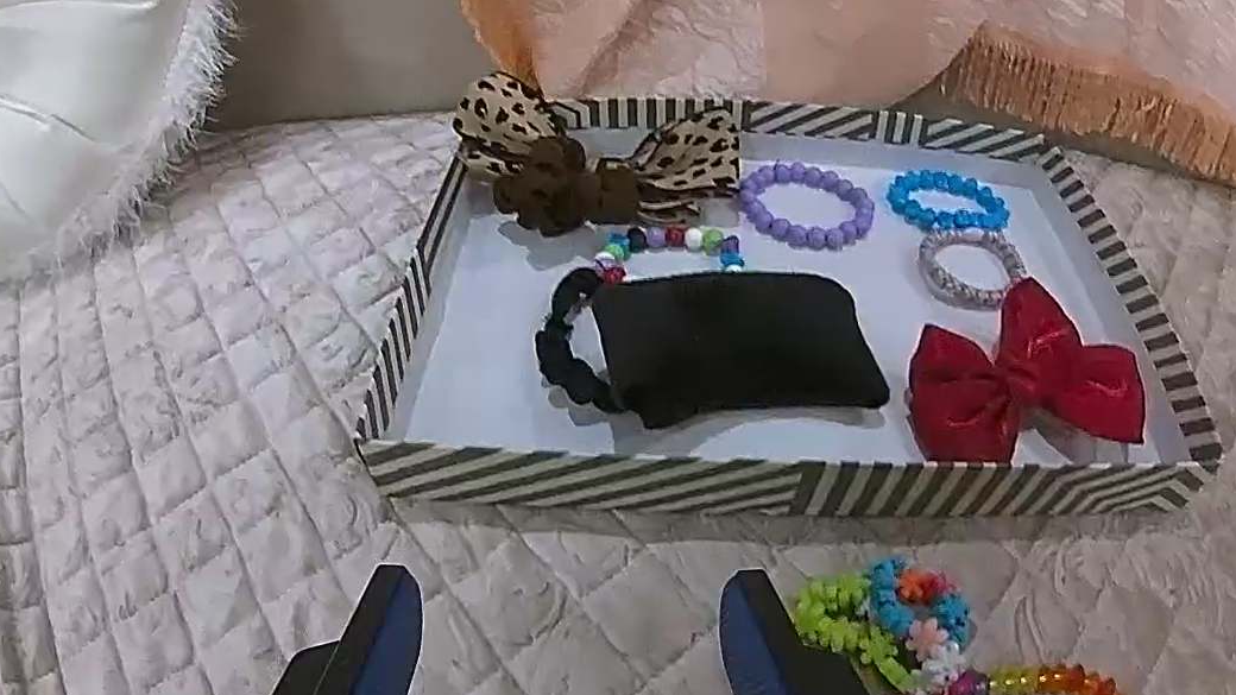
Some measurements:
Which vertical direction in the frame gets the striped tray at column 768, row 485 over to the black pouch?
up
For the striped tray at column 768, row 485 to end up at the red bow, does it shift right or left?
right
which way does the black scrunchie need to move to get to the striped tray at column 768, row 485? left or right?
right
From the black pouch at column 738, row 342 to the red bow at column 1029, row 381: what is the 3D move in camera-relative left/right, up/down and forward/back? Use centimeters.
12.1 centimeters right, 1.2 centimeters down and 0.5 centimeters back
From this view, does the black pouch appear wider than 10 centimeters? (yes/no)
no
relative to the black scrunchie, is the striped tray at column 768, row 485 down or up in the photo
down
